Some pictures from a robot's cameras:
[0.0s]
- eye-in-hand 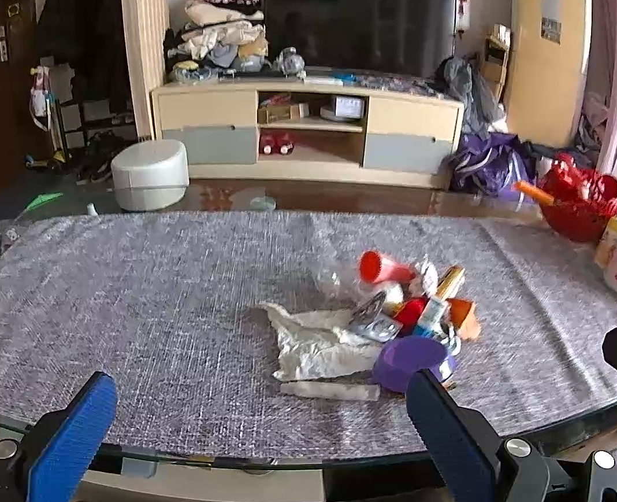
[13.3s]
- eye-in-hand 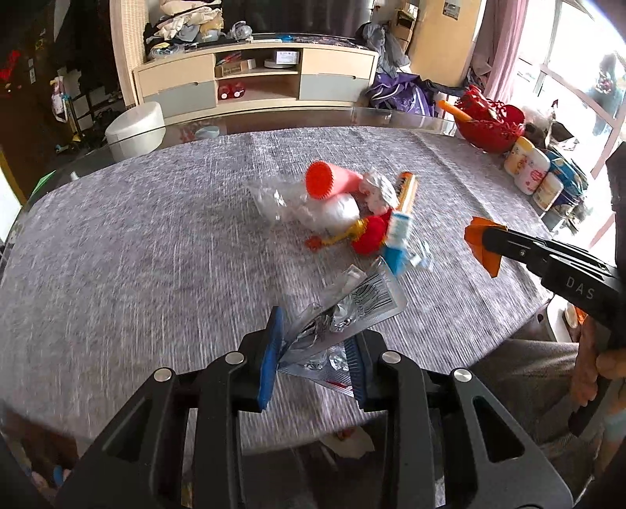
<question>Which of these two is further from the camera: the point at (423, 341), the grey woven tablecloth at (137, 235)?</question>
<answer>The grey woven tablecloth at (137, 235).</answer>
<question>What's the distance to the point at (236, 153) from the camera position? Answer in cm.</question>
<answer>30.6 centimetres.</answer>
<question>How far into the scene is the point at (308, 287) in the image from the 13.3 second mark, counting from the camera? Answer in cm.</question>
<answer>19.6 centimetres.</answer>
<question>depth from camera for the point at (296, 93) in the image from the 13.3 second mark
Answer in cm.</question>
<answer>127.0 centimetres.</answer>
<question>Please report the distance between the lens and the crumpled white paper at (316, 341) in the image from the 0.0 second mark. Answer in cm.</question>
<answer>33.9 centimetres.</answer>
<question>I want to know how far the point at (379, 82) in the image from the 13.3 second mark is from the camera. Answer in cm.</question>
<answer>126.5 centimetres.</answer>
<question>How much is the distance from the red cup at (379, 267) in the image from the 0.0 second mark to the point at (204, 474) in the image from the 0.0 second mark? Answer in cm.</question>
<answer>31.6 centimetres.</answer>
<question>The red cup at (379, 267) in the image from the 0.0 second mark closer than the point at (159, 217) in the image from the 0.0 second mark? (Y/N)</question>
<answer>Y.</answer>
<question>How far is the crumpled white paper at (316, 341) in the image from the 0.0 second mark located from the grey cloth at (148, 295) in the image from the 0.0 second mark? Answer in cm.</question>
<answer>20.2 centimetres.</answer>
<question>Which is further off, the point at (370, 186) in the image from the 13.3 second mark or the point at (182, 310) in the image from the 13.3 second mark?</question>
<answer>The point at (370, 186) in the image from the 13.3 second mark.</answer>
